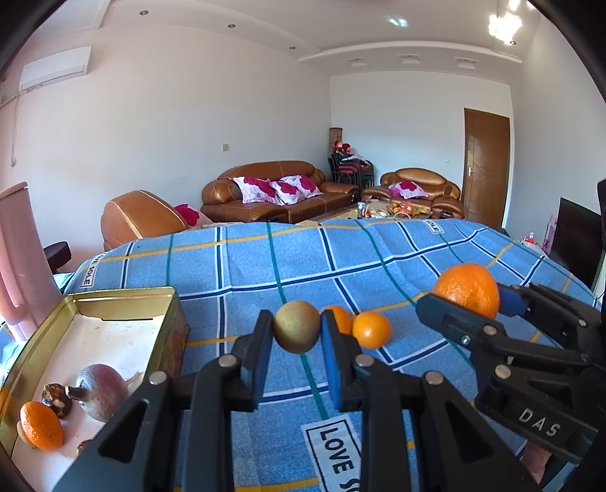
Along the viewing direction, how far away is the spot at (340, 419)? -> 14.5cm
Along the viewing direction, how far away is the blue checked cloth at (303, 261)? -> 32.4cm
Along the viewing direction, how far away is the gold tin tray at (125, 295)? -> 22.6cm
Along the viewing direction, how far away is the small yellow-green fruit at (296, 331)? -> 10.7cm
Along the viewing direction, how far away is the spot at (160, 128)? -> 184.1cm
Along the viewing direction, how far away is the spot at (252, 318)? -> 26.0cm
